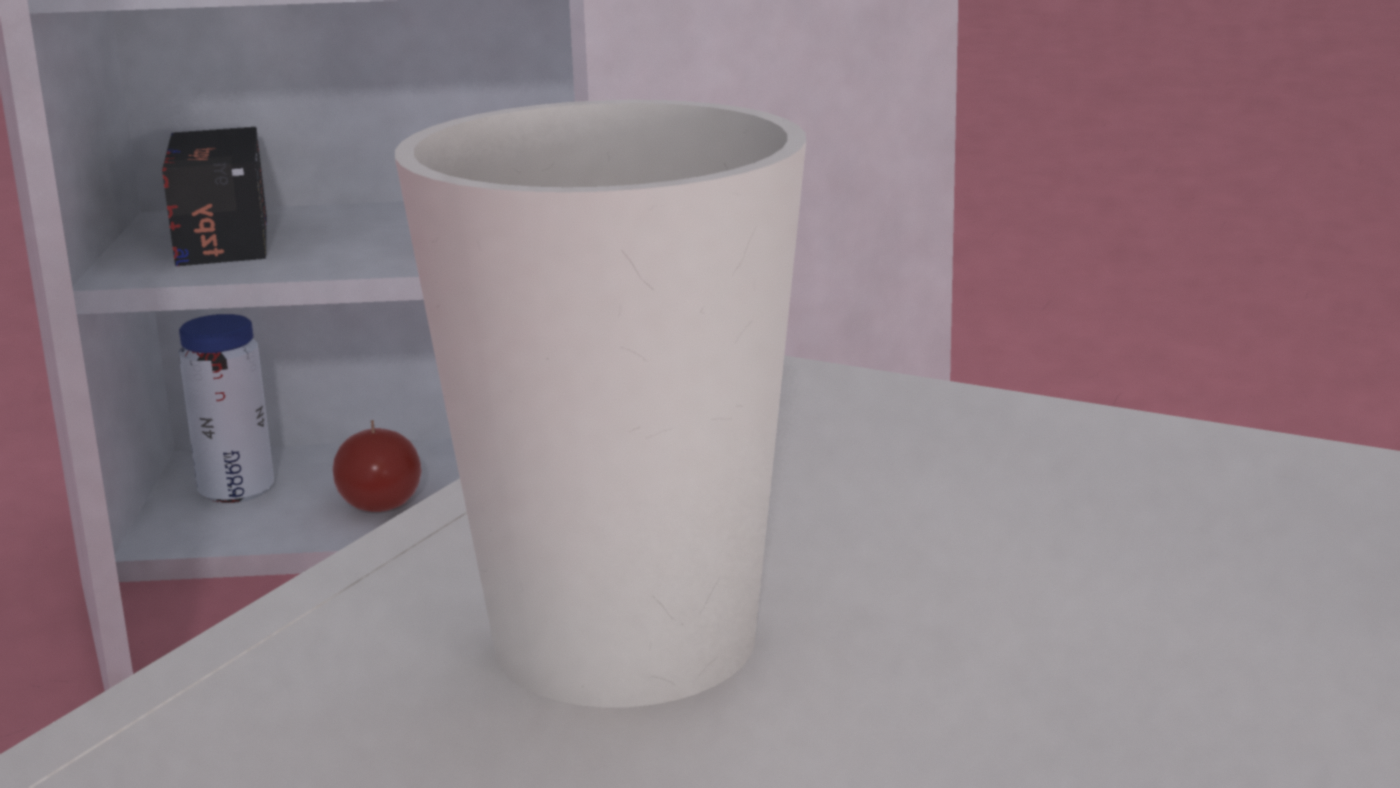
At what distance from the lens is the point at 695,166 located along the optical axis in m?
0.323

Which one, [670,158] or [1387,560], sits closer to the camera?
[670,158]

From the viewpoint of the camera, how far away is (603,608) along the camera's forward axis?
297mm

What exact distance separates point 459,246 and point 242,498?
1218mm

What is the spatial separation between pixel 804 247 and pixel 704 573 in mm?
905

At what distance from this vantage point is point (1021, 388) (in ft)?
5.539

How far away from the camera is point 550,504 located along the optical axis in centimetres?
29.0

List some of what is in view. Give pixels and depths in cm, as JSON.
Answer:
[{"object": "cup", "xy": [611, 376], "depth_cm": 27.8}]

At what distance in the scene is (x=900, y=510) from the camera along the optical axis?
37.8cm

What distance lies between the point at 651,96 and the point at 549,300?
82.2 centimetres

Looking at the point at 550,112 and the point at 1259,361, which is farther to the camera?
the point at 1259,361

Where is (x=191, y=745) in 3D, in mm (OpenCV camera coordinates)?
(-84, 58, 299)

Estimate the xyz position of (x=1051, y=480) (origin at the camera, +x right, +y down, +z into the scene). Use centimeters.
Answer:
(7.6, 1.9, 39.0)

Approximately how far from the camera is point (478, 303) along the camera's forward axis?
0.279 metres

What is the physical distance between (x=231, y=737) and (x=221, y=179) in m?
1.070

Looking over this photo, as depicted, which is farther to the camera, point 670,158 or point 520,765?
point 670,158

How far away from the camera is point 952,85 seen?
1245 millimetres

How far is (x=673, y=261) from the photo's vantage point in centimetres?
27.2
